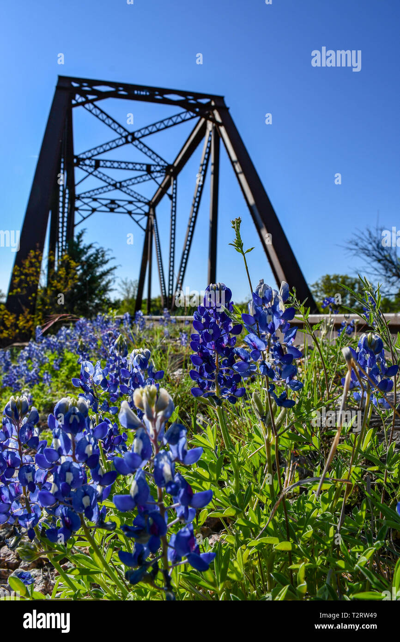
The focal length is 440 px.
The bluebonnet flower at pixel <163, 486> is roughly 0.062m across.
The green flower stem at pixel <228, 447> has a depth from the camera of 0.404m.
